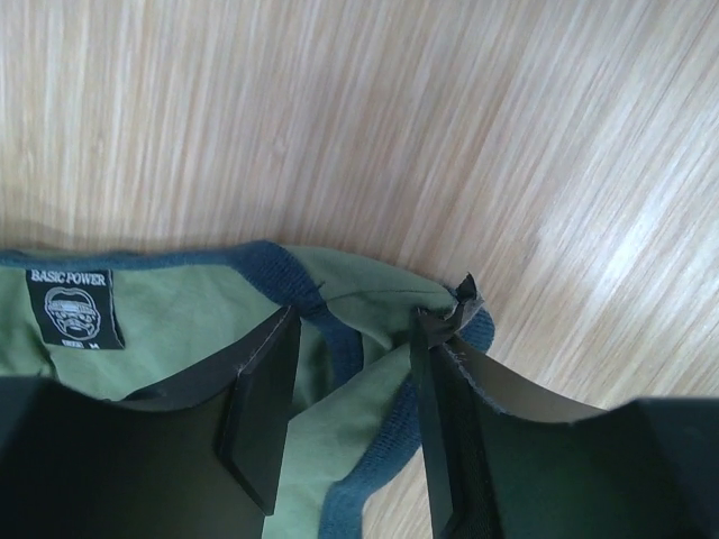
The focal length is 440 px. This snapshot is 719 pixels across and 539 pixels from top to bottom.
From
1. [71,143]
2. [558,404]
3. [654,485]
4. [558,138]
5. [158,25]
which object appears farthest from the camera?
[71,143]

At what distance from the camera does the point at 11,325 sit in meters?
0.20

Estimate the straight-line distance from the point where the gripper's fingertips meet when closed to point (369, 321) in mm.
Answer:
9

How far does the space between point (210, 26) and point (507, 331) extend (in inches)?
5.72

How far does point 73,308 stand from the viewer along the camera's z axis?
187 mm

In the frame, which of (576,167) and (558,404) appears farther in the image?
(576,167)

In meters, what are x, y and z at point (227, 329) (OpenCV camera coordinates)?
(-0.054, 0.025, 0.178)

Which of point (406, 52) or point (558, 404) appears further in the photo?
point (406, 52)

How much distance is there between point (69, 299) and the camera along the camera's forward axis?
0.18 metres

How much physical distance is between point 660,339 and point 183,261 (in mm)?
169

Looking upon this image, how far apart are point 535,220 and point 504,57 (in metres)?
0.05

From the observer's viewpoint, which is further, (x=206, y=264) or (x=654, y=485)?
(x=206, y=264)

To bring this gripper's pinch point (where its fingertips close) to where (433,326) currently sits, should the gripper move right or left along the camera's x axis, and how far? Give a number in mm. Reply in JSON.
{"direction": "right", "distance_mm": 23}

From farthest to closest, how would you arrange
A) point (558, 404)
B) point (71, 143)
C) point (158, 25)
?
point (71, 143)
point (158, 25)
point (558, 404)

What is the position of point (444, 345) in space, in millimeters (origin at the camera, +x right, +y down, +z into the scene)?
(21, 19, 109)

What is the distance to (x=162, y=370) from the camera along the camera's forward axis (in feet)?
0.62

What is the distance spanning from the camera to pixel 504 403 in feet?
0.24

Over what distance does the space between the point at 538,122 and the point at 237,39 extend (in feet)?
0.33

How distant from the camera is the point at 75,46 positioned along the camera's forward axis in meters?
0.16

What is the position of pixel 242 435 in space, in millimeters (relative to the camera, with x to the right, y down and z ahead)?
(-22, 31, 82)

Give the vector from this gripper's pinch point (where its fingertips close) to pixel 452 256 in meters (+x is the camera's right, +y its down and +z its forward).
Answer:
(0.034, -0.022, 0.000)

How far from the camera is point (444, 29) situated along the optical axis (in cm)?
12.9

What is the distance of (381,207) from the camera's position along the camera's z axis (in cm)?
15.1

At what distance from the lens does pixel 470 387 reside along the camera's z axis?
3.21 inches

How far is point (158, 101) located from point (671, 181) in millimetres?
172

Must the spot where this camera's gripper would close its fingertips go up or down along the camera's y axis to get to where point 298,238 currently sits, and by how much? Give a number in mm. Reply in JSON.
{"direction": "up", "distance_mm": 29}

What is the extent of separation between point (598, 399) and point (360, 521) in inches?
4.48
